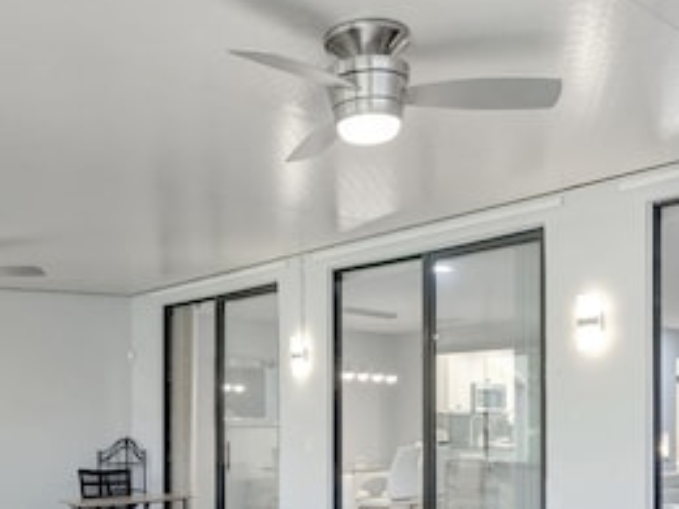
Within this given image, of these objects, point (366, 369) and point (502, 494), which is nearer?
point (502, 494)

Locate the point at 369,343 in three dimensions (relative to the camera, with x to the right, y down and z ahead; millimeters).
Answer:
(211, 648, 5982)

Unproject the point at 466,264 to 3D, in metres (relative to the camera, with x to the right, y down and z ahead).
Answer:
(0.79, 0.08, 5.30)

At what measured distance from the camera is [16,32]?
2.59 metres

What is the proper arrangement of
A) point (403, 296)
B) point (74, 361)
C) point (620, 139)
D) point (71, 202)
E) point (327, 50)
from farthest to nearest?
point (74, 361) → point (403, 296) → point (71, 202) → point (620, 139) → point (327, 50)

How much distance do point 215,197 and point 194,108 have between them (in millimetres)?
1332

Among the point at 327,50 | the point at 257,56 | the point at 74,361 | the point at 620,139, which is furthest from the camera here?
the point at 74,361

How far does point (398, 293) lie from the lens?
577cm

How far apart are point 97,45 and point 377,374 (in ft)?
12.0

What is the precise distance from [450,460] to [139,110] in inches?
119

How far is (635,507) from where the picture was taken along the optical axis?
160 inches

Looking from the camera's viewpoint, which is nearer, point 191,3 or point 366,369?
point 191,3

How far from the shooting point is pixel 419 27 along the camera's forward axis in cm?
257

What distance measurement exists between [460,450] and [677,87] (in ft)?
8.95

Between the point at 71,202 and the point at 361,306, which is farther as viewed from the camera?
the point at 361,306

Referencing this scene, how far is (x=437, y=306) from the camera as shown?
5390 mm

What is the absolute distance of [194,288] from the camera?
290 inches

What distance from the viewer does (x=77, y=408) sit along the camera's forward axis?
7.69m

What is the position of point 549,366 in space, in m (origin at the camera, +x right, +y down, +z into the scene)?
(1.15, 0.62, 4.58)

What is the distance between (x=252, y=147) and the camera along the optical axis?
371 centimetres

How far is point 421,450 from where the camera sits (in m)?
5.38

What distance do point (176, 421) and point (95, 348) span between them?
106 cm

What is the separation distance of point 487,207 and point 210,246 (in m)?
2.00
